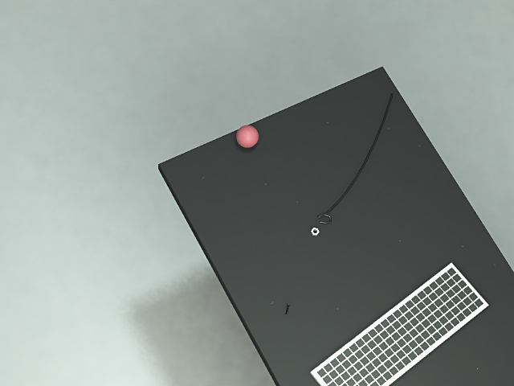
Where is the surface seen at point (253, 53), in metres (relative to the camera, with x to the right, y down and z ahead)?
(-0.012, -0.460, 3.894)

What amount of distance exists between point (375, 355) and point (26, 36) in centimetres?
178.6

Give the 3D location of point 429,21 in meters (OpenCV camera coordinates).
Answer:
(0.587, -0.584, 4.016)

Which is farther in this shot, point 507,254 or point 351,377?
point 507,254

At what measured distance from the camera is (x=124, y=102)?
3772 millimetres

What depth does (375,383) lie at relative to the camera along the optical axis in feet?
8.609

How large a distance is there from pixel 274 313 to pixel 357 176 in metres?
0.404

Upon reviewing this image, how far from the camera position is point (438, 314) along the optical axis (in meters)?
2.704

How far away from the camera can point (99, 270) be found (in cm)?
353.7

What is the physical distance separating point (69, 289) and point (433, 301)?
1244 mm

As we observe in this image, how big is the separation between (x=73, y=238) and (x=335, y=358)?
1.207 metres

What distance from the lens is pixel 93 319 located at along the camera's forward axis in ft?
11.401

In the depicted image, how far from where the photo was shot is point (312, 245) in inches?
108.64

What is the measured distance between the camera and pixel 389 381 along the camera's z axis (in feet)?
8.635

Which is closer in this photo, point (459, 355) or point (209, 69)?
point (459, 355)

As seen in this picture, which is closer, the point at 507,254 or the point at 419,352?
the point at 419,352

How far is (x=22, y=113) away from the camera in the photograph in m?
3.719
